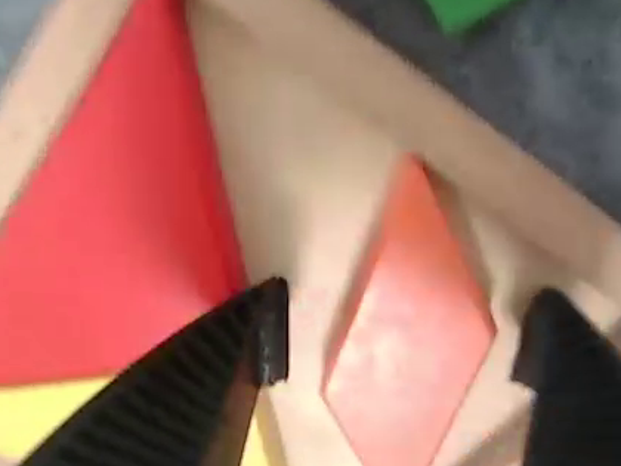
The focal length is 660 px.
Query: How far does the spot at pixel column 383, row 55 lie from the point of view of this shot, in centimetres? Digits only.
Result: 10.3
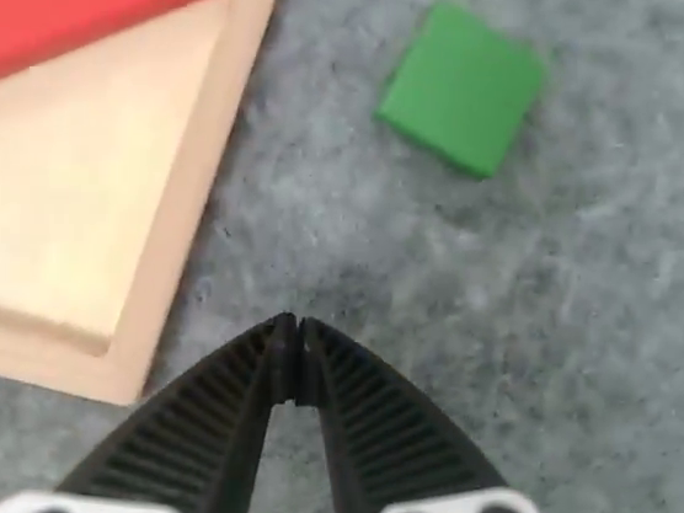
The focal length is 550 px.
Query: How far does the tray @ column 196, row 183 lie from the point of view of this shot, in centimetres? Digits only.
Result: 13.6
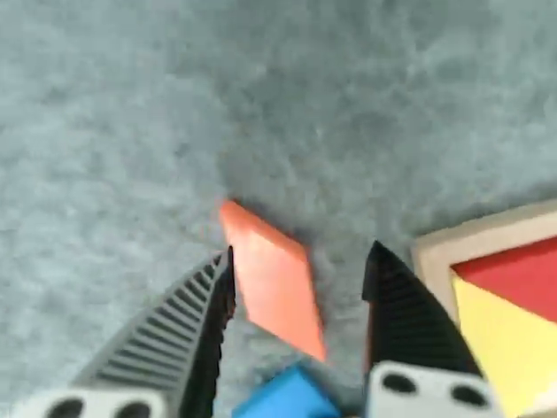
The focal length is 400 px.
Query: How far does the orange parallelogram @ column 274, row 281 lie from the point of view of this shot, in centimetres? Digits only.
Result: 14.8
